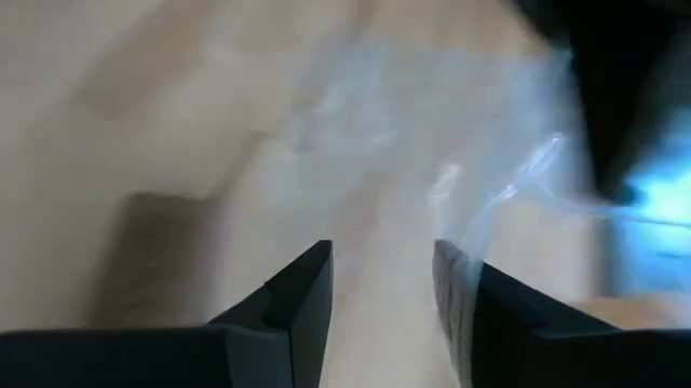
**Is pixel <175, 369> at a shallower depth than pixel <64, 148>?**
yep

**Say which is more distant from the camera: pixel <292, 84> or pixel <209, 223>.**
Pixel <292, 84> lies farther out.

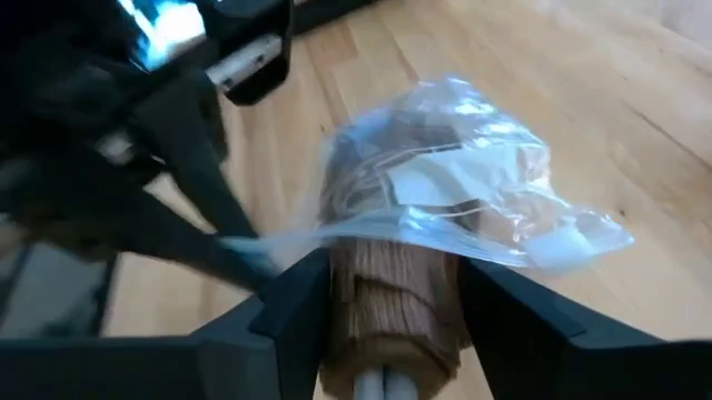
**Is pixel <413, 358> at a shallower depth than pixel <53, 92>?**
yep

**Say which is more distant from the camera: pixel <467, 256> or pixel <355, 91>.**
Pixel <355, 91> lies farther out.

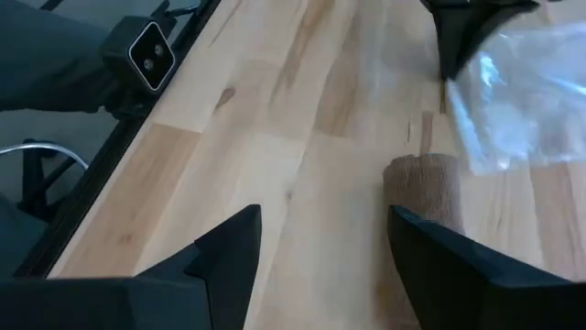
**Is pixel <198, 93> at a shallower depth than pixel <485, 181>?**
nope

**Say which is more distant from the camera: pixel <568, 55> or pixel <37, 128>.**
Pixel <37, 128> lies farther out.

